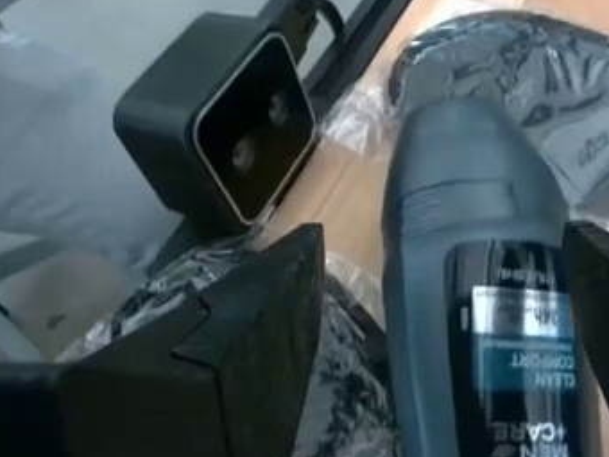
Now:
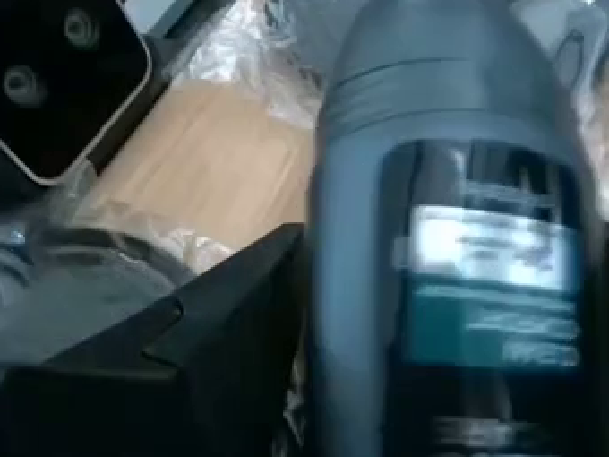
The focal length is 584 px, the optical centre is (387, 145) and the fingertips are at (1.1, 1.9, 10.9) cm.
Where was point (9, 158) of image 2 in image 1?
[232, 209]
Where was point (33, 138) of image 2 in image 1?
[243, 191]
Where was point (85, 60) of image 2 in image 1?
[277, 130]
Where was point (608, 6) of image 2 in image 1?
out of view
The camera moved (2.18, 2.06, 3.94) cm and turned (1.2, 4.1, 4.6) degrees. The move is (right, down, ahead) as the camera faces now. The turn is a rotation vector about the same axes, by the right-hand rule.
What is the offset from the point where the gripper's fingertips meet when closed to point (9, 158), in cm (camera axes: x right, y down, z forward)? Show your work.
In image 1: (232, 209)
Lens distortion: small
Corrected for the turn = (232, 209) rotated by (-1.2, -4.1, -4.6) degrees = (192, 237)
Parallax in x = 192 - 9 = 183 px
Pixels from centre = 192 - 387 = -195 px
Depth = (focal length × move right - pixels from centre × move ahead) / parallax = (584 × 2.18 - (-195) × 3.94) / 183 = (1273.12 - (-768.3)) / 183 = 2041.42 / 183 = 11.2 cm
Right of the camera = (x - centre x) × depth / focal length = (9 - 387) × 11.2 / 584 = -7.2 cm
Down from the camera = (y - centre y) × depth / focal length = (158 - 145) × 11.2 / 584 = 0.2 cm
Offset = (right, down, depth) - fingertips = (-7.2, 0.2, 11.2) - (1.1, 1.9, 10.9) = (-8.3, -1.7, 0.3) cm
Between the fingers? no
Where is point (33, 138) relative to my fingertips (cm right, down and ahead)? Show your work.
In image 1: (243, 191)
Lens distortion: small
Corrected for the turn = (243, 191) rotated by (-1.2, -4.1, -4.6) degrees = (202, 218)
Parallax in x = 202 - 33 = 169 px
Pixels from centre = 202 - 387 = -185 px
Depth = (focal length × move right - pixels from centre × move ahead) / parallax = (584 × 2.18 - (-185) × 3.94) / 169 = (1273.12 - (-728.9)) / 169 = 2002.02 / 169 = 11.8 cm
Right of the camera ≈ -7.3 cm
Down from the camera ≈ -0.1 cm
Offset = (right, down, depth) - fingertips = (-7.3, -0.1, 11.8) - (1.1, 1.9, 10.9) = (-8.4, -2.0, 0.9) cm
Between the fingers? no
